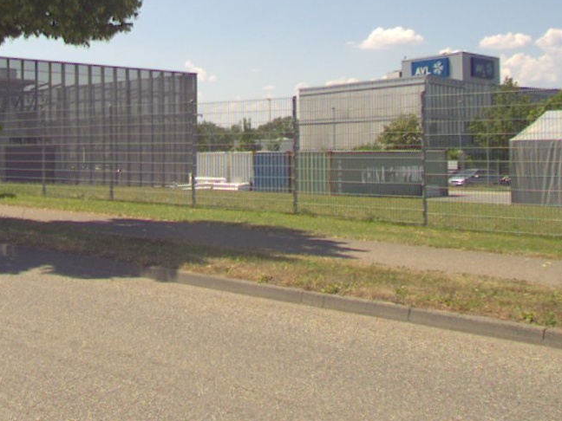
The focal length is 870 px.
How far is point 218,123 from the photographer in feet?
55.1

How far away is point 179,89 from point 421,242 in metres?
58.6

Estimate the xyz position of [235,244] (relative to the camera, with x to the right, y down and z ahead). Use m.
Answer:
(-0.63, 0.44, 11.67)

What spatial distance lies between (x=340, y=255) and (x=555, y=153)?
29320 mm

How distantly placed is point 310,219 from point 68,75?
4803 cm

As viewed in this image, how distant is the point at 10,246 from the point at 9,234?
2.98ft

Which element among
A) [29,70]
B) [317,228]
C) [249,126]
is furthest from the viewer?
[29,70]

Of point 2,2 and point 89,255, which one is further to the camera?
point 2,2

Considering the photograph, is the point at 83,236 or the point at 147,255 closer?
the point at 147,255

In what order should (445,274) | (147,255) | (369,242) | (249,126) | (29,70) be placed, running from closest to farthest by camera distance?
(445,274) < (147,255) < (369,242) < (249,126) < (29,70)

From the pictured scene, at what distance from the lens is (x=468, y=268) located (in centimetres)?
996

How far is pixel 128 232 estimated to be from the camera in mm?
13114

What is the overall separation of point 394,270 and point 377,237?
12.6ft

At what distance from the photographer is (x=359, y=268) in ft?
30.0

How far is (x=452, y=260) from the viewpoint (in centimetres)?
1071

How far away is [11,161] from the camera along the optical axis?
2085 centimetres

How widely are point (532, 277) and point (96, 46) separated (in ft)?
24.6

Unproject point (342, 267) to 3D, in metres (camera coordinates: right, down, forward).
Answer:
(0.58, 0.54, 9.18)

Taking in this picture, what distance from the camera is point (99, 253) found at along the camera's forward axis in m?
9.68

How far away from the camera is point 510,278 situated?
929 cm

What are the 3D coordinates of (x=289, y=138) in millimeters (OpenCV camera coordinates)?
(109, -1247, 15667)

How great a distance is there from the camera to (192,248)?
34.5ft

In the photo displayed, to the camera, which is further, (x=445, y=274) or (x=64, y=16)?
(x=64, y=16)
